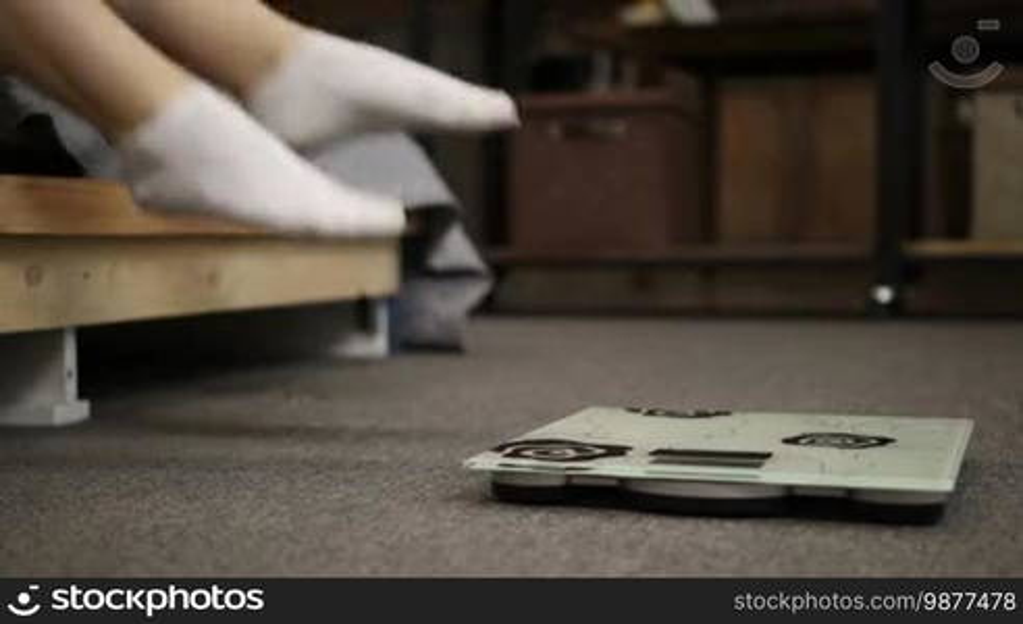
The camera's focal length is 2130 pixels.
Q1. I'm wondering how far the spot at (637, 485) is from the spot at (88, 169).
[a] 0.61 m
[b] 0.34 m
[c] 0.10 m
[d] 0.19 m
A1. a

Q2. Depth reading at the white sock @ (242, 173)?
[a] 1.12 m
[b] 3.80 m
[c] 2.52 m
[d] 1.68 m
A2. d

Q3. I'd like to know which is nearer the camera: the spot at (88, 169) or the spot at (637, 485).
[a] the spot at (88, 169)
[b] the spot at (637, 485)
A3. b

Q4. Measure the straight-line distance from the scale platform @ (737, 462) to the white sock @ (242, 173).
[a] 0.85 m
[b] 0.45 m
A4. b

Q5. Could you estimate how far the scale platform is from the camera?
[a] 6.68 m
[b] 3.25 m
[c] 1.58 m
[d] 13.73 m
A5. c

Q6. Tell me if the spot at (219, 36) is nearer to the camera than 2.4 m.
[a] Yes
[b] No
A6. a

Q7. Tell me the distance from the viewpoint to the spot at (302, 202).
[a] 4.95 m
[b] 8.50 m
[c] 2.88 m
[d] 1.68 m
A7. d

